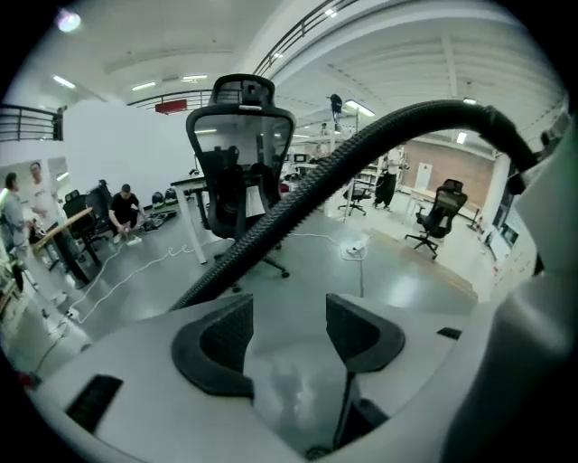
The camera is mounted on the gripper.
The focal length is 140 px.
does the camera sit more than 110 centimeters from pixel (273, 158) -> no
